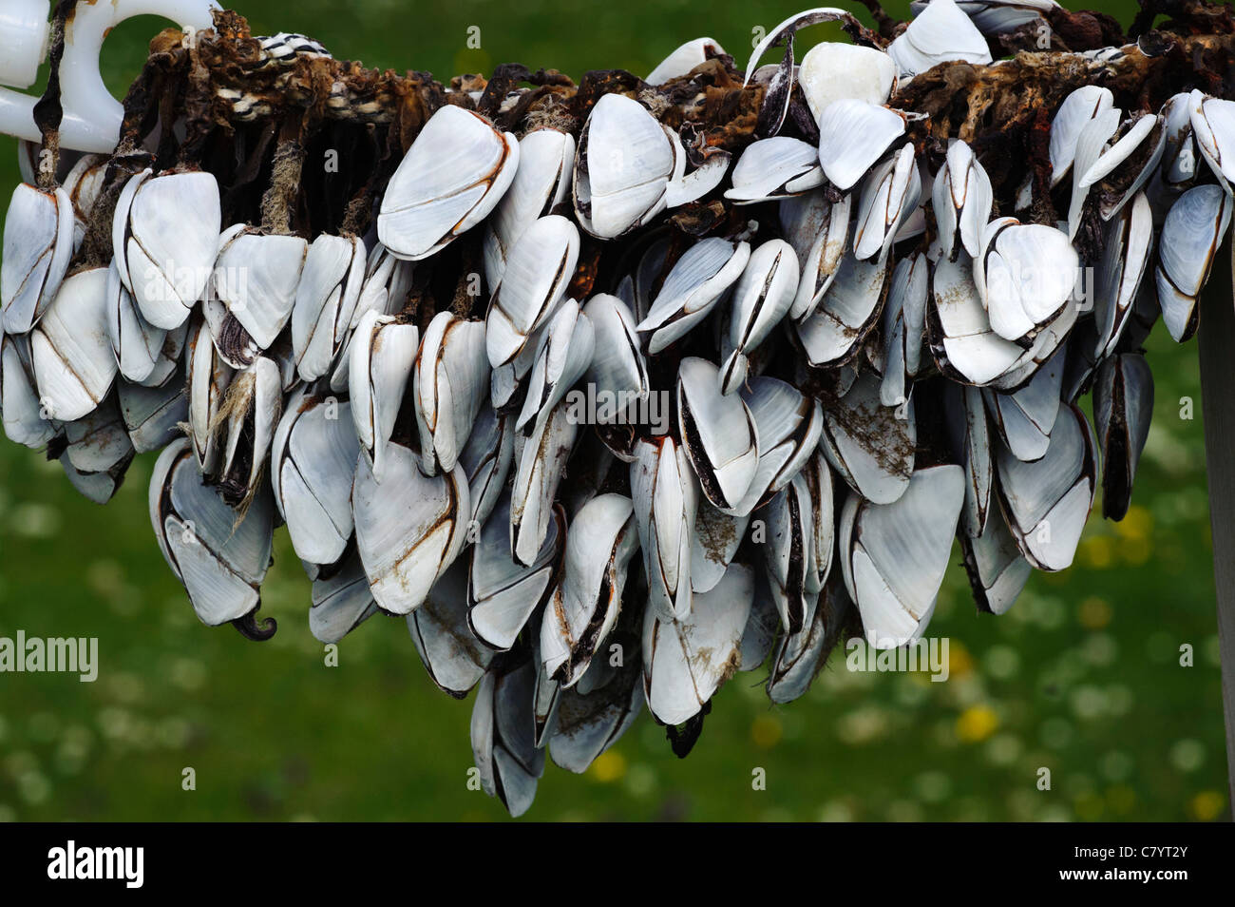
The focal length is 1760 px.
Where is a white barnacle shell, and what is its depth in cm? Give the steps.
Pixel: (209, 538)
Endpoints: (164, 449), (248, 612)
Apparent size = sqrt((248 - 164)^2 + (612 - 449)^2) = 183 px
Real size: about 3.6 cm
Distance from the camera = focal length * real size / apparent size = 1760 * 3.6 / 183 = 34.6 cm
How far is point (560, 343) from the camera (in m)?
0.305
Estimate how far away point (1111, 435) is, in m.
0.342
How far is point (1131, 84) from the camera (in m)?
0.322
